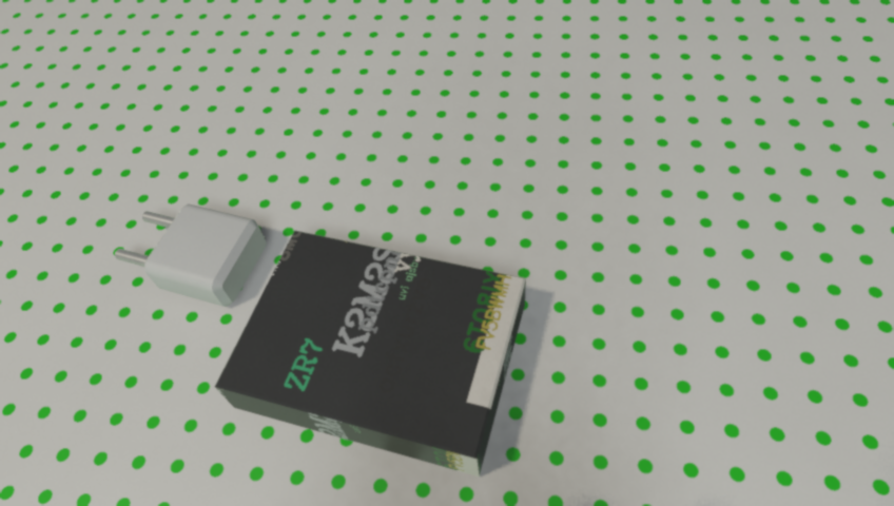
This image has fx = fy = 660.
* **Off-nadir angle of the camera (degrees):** 34
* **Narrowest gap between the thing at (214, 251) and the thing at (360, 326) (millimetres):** 18
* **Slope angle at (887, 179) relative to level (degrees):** 0
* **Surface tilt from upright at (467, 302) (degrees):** 90
